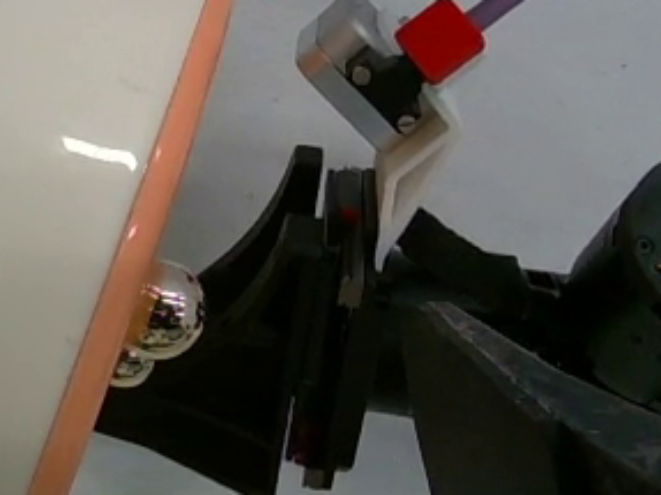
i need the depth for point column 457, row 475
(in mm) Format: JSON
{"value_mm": 127}
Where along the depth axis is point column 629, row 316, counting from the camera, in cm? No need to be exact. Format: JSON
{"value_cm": 25}
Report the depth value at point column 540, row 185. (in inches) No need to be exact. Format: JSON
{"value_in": 20}
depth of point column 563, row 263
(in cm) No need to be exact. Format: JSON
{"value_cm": 50}
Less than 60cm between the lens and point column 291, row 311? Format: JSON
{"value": true}
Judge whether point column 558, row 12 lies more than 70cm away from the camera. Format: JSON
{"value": false}
